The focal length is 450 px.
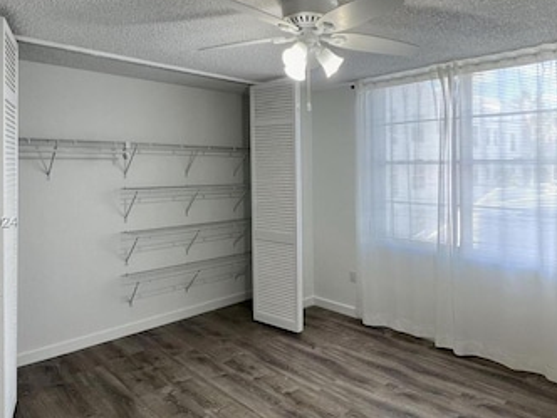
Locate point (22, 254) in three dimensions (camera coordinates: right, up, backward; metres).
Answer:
(-2.02, -0.37, -3.91)

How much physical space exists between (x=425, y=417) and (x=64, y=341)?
3077mm

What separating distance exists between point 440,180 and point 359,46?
1.68m

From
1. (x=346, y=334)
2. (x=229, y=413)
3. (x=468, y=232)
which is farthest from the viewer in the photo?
(x=346, y=334)

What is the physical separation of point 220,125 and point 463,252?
116 inches

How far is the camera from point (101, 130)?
14.1 ft

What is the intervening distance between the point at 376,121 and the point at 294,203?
1123 mm

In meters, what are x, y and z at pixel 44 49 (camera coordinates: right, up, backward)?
(-1.66, 1.15, -3.55)

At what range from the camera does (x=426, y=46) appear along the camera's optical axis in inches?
125

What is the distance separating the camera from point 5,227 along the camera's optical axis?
274 centimetres

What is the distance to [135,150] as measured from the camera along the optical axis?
4.46 m

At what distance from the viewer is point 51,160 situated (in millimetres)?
4023

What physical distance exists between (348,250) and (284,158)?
48.9 inches

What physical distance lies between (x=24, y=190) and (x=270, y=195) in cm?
205

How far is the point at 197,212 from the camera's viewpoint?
16.2 ft

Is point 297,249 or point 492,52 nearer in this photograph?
point 492,52

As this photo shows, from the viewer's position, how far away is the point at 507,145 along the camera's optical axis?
3.24 metres

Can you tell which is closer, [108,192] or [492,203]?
[492,203]

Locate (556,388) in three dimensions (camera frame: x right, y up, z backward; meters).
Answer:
(1.99, -1.28, -2.91)

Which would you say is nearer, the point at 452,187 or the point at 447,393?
the point at 447,393

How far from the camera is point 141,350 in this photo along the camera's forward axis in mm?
4080

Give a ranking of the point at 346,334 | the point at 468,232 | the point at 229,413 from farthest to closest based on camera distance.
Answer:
the point at 346,334
the point at 468,232
the point at 229,413

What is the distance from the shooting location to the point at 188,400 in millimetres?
3138
